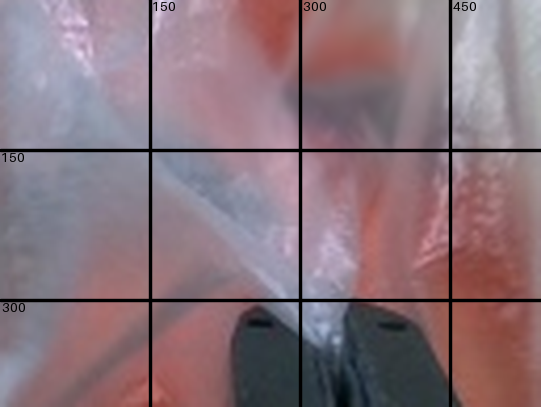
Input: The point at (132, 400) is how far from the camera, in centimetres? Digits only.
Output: 13.2
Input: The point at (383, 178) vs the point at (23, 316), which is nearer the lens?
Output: point at (23, 316)
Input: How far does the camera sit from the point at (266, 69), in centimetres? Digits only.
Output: 18.1
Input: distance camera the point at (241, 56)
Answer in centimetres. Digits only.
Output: 18.1
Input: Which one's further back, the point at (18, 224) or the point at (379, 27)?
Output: point at (379, 27)
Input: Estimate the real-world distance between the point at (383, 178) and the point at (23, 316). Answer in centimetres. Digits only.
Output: 7.7
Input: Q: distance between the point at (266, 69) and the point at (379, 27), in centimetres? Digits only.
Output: 2.9
